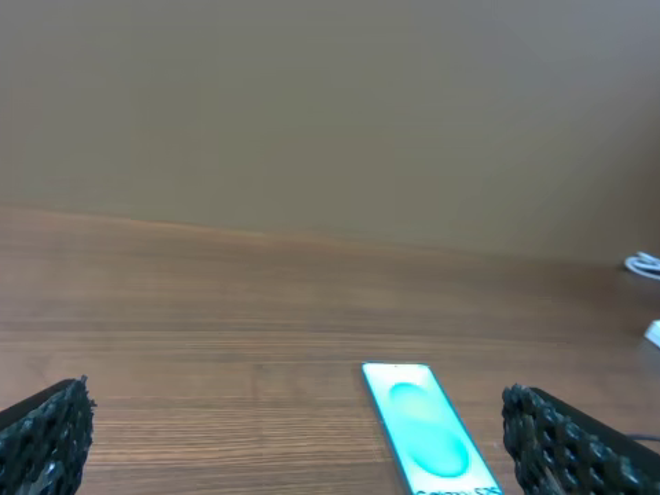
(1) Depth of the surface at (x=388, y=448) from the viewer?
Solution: I'd estimate 0.341 metres.
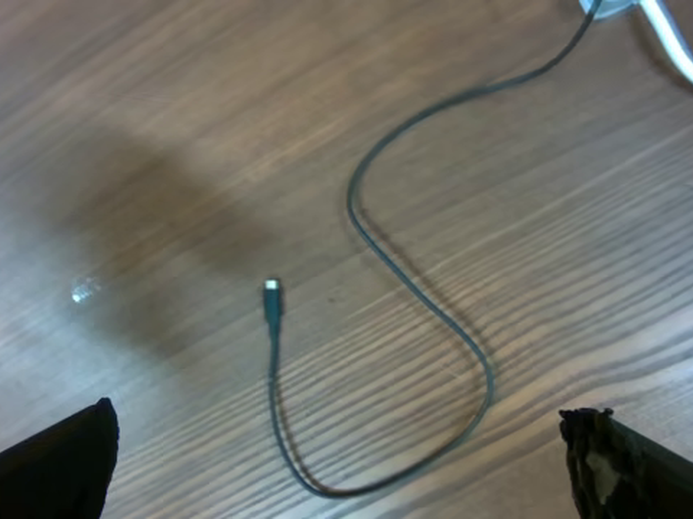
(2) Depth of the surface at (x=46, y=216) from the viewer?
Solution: I'd estimate 0.366 metres.
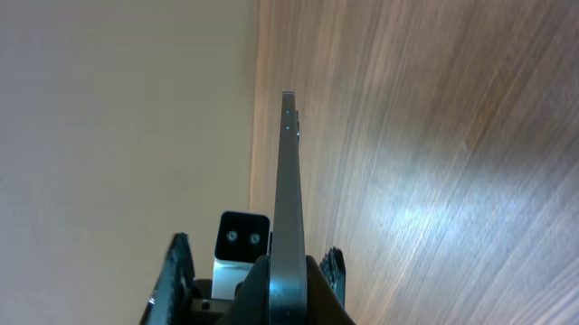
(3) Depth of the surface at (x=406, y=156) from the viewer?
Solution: I'd estimate 0.385 metres.
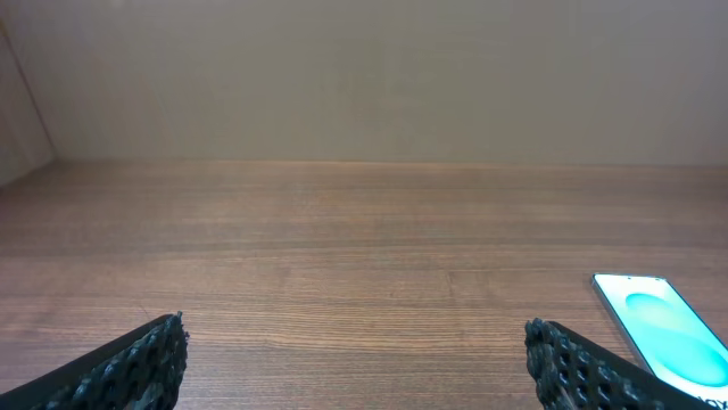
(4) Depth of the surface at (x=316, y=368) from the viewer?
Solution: I'd estimate 0.284 metres.
